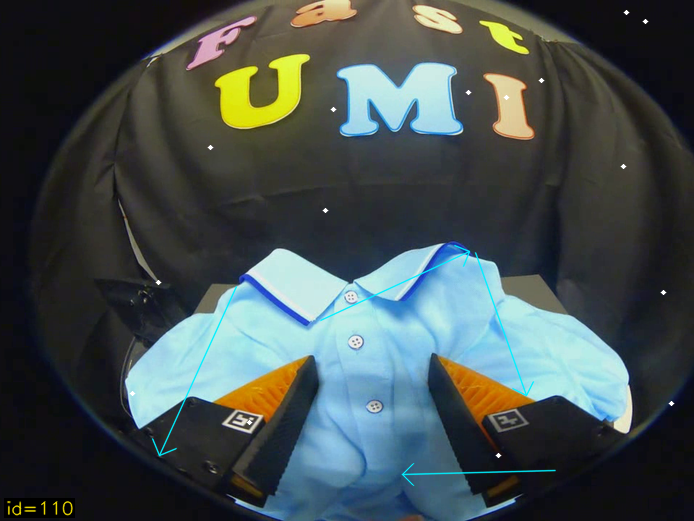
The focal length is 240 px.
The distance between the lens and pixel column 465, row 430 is 6.2 centimeters.
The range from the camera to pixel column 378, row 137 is 59.9 centimeters.
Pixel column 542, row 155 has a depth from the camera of 53.2 centimeters.
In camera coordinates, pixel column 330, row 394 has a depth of 12.1 centimeters.
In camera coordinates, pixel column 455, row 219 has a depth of 72.0 centimeters.
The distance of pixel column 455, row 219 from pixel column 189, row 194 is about 93.0 centimeters.
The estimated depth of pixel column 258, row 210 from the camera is 75.0 centimeters.
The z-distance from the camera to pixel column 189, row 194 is 67.4 centimeters.
